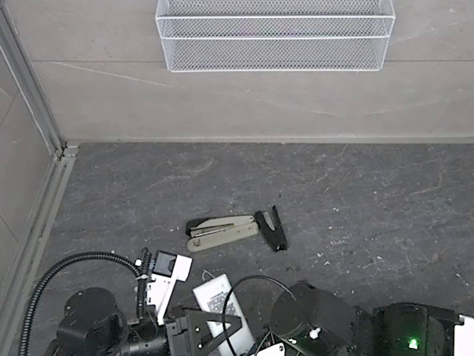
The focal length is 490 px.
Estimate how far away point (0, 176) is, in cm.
101.5
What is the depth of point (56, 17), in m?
1.002
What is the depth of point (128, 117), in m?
1.206
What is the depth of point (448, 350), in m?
0.444
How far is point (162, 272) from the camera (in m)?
0.625
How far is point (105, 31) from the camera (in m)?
1.022
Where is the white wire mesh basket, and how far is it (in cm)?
(341, 31), 89.9 cm
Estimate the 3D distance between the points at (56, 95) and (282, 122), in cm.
54.7
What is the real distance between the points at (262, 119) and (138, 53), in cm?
33.5
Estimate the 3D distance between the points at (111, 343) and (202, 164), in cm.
66.4
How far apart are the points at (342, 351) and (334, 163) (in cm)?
76.5
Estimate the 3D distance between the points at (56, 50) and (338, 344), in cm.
91.8
